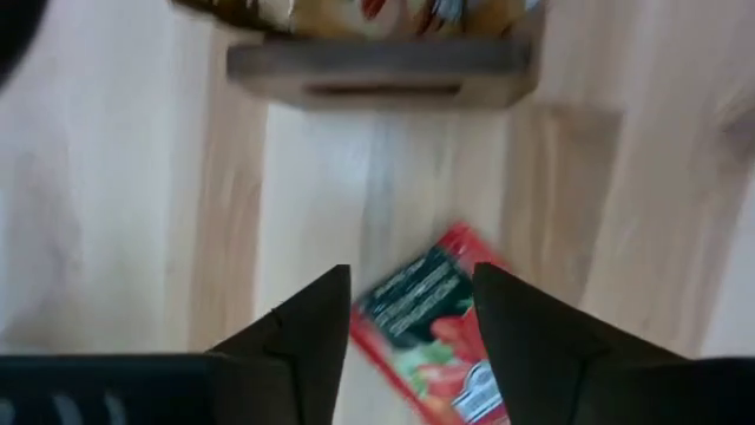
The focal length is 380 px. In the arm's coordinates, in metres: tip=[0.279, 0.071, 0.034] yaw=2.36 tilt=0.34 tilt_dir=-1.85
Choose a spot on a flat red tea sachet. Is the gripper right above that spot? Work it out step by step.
Flat red tea sachet: at (446, 333)
Where the gripper would land: (423, 260)
Error right in the picture ~ 0.008 m
Error up in the picture ~ -0.028 m
Picture right, in the arm's axes = (cos(yaw), sin(yaw)) = (cos(2.36), sin(2.36)) = (-0.710, 0.704)
Picture up, in the arm's axes = (-sin(yaw), cos(yaw)) = (-0.704, -0.710)
Move = error right * picture right + error up * picture up = 0.008 * (-0.710, 0.704) + (-0.028) * (-0.704, -0.710) = (0.014, 0.026) m
Goal = tip + move = (0.279, 0.071) + (0.014, 0.026) = (0.293, 0.097) m
Length of the move = sqrt(0.014**2 + 0.026**2) = 0.030 m
Lined up (within 0.02 m)? 0.030 >= 0.02, so no
